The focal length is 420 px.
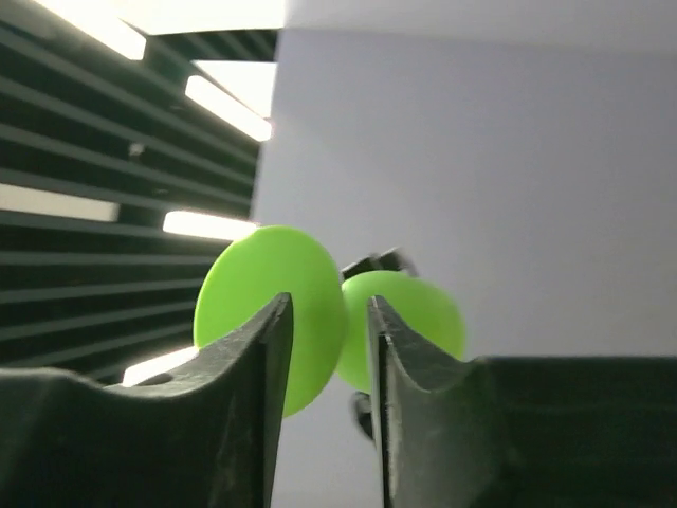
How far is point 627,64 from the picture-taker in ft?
2.062

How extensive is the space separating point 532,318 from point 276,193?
1.692ft

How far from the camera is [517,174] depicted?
0.683m

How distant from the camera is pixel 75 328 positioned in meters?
1.990

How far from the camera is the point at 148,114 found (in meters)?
2.045

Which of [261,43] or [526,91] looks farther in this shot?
[261,43]

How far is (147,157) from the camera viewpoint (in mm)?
2119

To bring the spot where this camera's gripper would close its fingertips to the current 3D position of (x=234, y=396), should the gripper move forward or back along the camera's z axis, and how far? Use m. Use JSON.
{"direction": "back", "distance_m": 0.070}

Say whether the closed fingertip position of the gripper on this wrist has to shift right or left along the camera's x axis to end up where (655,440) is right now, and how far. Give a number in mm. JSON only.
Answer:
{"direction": "right", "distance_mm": 26}

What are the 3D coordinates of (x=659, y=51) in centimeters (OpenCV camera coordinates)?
(46.7, -29.8, 61.4)

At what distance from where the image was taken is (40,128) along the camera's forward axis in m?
1.575

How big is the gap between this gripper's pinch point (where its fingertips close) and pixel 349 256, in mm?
626

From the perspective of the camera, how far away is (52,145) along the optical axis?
5.321 feet

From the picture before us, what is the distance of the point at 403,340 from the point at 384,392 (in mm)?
14

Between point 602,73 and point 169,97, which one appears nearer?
point 602,73

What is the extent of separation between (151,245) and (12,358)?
83.2cm

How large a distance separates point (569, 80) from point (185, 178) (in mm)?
2209

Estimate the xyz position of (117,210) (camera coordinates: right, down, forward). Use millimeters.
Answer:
(-1114, -199, 2013)

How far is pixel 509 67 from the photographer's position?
67.9 cm

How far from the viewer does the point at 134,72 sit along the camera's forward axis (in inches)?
75.53

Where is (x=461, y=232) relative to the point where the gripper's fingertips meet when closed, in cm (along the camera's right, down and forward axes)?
(20.1, -4.9, 56.5)

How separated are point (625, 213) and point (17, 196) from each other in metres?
1.892

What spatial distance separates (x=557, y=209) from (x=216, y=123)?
7.659 feet

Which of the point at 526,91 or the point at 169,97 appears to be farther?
the point at 169,97

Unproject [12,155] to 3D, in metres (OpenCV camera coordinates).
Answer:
(-1.223, -0.351, 1.505)

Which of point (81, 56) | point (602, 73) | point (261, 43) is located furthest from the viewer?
point (261, 43)

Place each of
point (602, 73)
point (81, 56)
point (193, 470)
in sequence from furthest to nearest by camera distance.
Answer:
point (81, 56), point (602, 73), point (193, 470)
